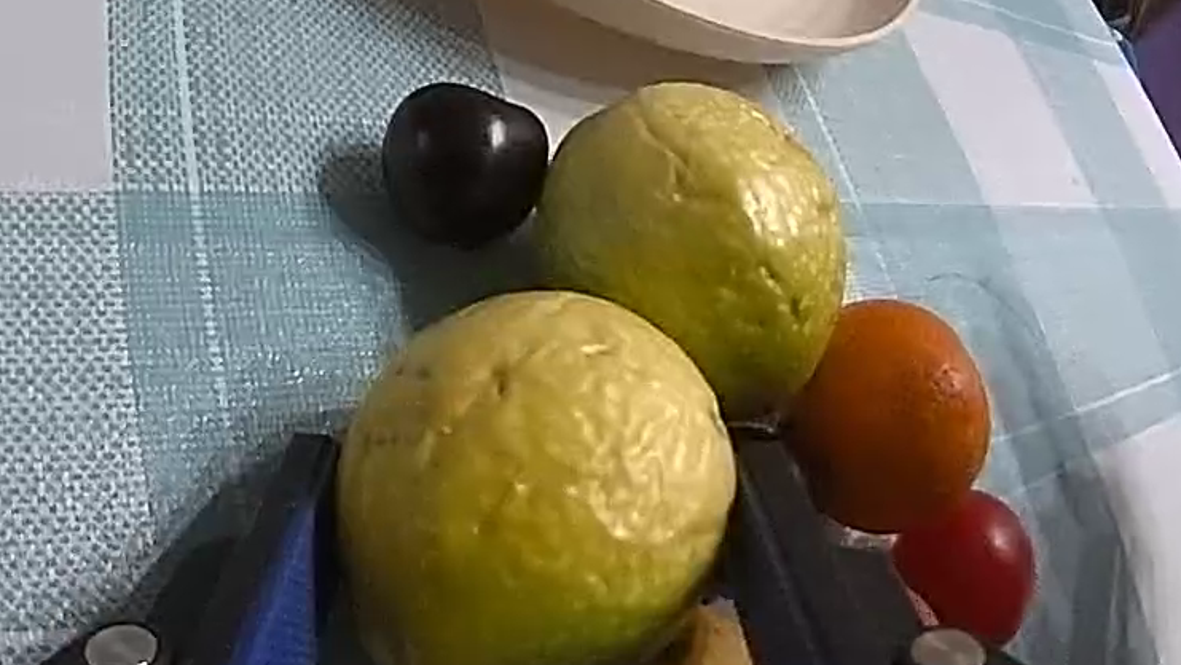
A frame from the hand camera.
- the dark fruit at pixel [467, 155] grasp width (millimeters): 25
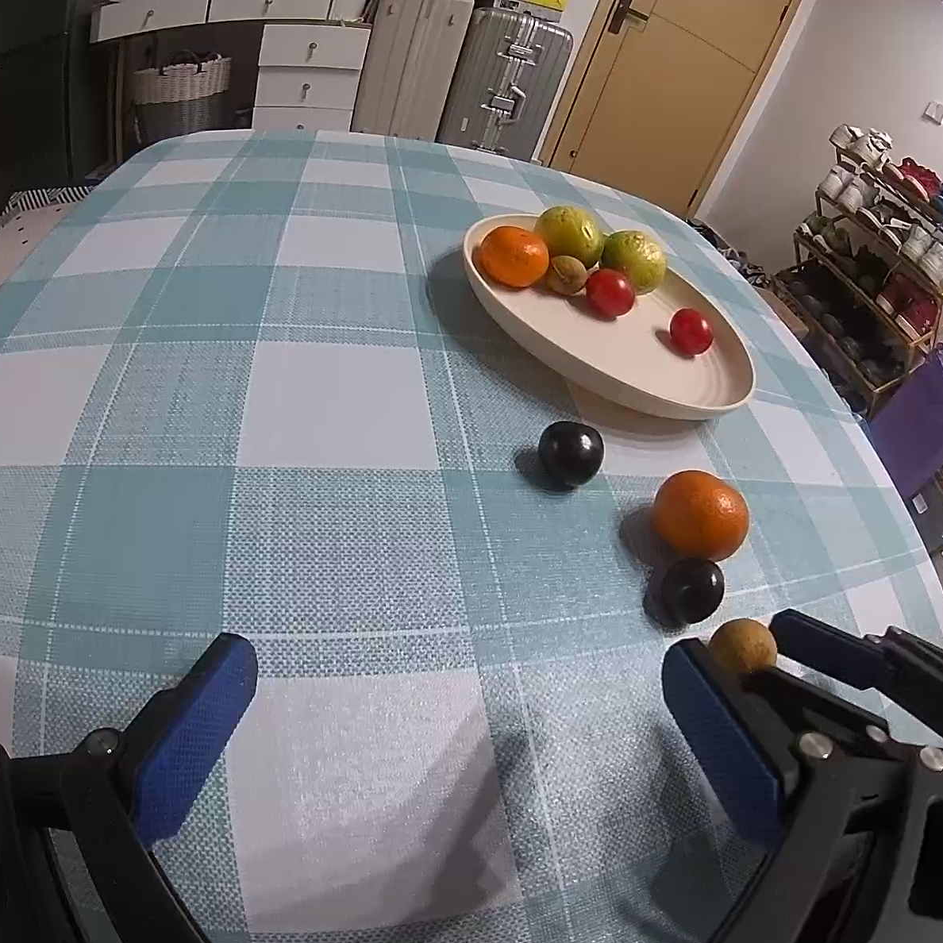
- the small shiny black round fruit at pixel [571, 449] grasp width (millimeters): 26
